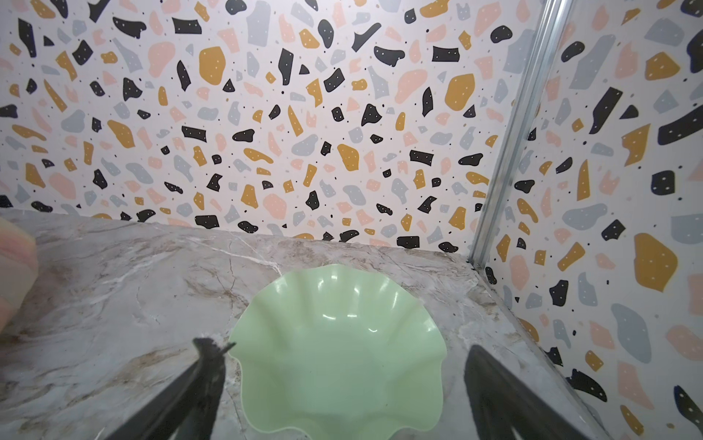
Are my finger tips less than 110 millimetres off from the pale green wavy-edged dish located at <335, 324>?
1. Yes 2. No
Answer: 2
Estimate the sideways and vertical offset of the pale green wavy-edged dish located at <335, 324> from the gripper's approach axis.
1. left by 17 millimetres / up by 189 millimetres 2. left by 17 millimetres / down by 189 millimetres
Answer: 2
